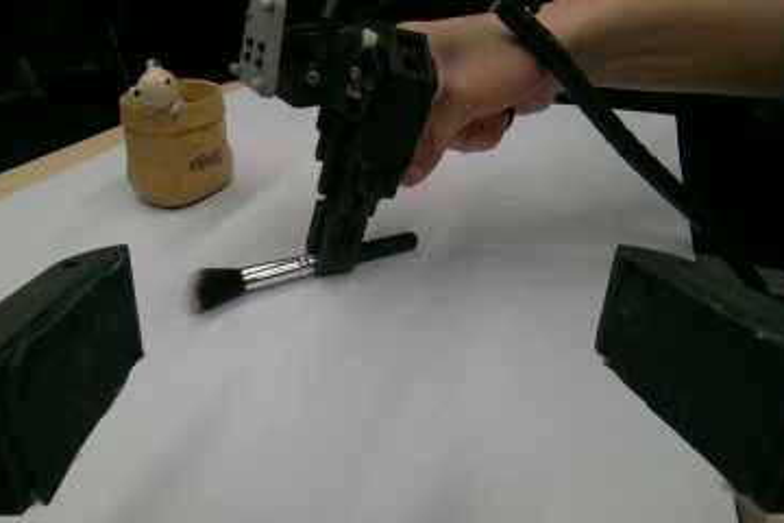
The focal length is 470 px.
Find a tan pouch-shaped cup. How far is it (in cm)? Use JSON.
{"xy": [179, 155], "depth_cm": 34.6}
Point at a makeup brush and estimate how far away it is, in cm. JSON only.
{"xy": [218, 286], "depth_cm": 27.4}
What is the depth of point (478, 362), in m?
0.238
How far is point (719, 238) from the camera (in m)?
0.251
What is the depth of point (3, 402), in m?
0.061
